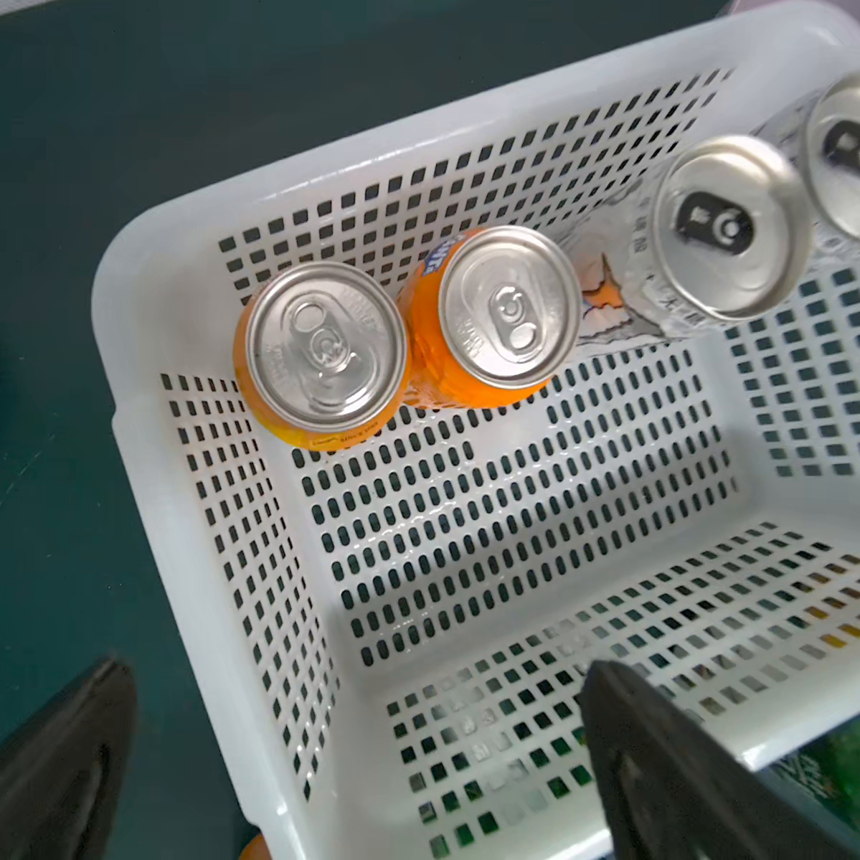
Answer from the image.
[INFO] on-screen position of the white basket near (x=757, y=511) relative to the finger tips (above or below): Above.
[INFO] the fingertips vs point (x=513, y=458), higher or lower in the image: Lower.
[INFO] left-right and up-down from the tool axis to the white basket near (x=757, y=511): 24.3 cm right, 9.4 cm down.
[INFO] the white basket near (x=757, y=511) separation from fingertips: 31.4 cm.
